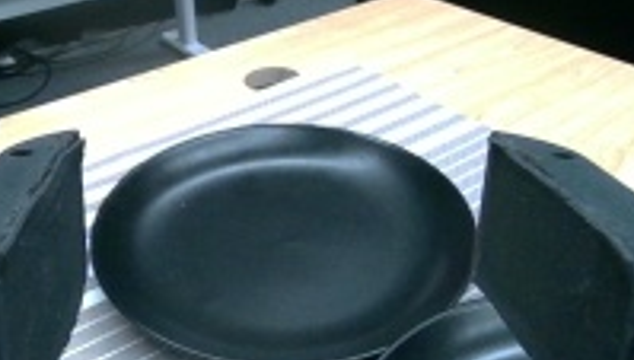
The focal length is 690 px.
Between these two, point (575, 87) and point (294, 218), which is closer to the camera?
point (294, 218)

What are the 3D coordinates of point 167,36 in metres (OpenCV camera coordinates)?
(-0.487, -0.465, 2.178)

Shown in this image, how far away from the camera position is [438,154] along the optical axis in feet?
1.641

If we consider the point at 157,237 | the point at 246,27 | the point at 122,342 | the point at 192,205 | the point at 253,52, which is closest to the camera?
the point at 122,342

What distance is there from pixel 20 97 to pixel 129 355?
173.8 centimetres

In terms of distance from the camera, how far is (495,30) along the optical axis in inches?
27.00

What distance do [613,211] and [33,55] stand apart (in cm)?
221.8

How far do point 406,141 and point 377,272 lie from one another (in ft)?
0.500

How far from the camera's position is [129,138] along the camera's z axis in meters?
0.512

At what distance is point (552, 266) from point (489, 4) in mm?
1708

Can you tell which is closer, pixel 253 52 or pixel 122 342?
pixel 122 342

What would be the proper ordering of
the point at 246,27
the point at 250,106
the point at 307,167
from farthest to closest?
the point at 246,27
the point at 250,106
the point at 307,167

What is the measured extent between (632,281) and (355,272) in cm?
31.3

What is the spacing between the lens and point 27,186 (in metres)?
0.079

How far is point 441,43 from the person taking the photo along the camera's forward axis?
66.2 centimetres

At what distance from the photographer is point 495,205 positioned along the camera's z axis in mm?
102

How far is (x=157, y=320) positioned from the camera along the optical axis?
334 millimetres

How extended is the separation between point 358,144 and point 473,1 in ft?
4.525

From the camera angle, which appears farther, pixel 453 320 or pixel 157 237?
pixel 157 237

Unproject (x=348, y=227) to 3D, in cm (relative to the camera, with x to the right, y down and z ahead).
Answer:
(1.7, 2.8, 41.6)

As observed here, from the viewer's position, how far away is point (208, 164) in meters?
0.451

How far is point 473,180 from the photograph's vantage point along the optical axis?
476 millimetres

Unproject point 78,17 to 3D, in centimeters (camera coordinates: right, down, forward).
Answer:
(-78.9, -53.7, 217.1)
